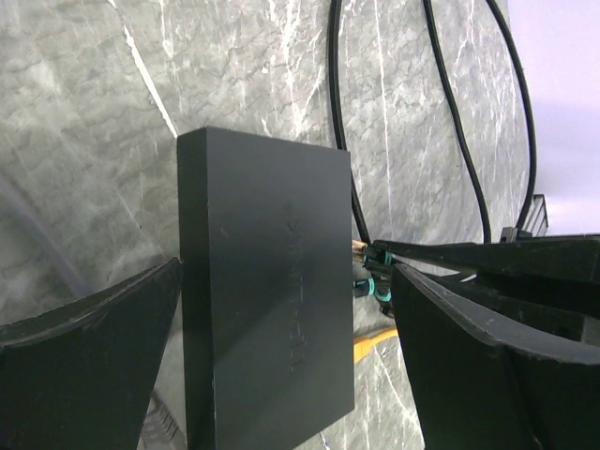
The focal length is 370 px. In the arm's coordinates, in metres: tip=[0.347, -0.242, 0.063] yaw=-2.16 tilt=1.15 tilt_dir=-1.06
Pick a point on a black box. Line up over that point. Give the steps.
Black box: at (265, 220)
Where the gripper would land: (249, 268)
Error right in the image ≈ 0.009 m
Error up in the image ≈ 0.023 m
Image right, in the arm's axes = (cos(yaw), sin(yaw)) = (cos(-2.16), sin(-2.16)) = (-0.556, -0.831)
Image up, in the arm's axes = (-sin(yaw), cos(yaw)) = (0.831, -0.556)
Move = error right * image right + error up * image up = 0.009 * (-0.556, -0.831) + 0.023 * (0.831, -0.556) = (0.014, -0.020) m
Target = tip + move = (0.347, -0.242) + (0.014, -0.020) = (0.361, -0.262) m
Distance to move = sqrt(0.014^2 + (-0.020)^2) = 0.024 m
Lined up to begin with (within 0.02 m)? 0.024 >= 0.02, so no
